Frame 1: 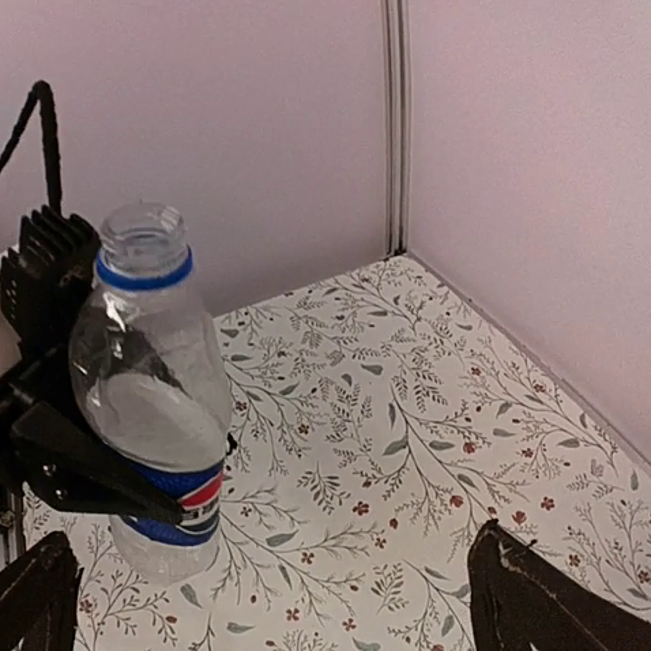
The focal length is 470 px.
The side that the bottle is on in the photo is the left.
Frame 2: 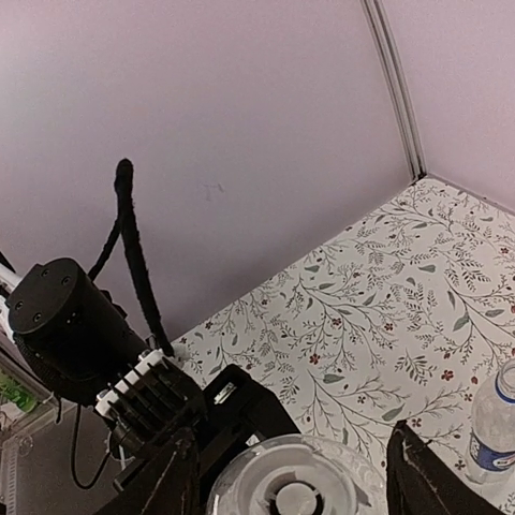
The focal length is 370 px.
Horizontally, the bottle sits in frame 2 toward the right.
